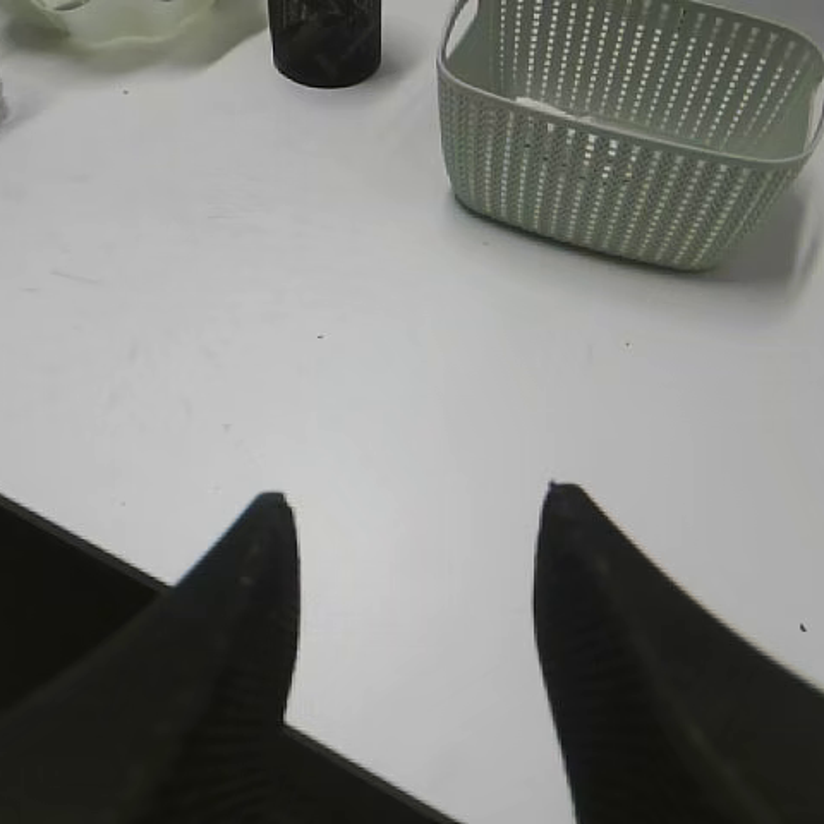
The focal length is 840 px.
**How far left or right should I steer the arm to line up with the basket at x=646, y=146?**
Right by 4.6 in.

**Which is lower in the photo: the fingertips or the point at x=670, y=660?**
The point at x=670, y=660.

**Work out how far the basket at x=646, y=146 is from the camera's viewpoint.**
16.5 in.

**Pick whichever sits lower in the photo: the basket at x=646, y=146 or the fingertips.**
The fingertips.

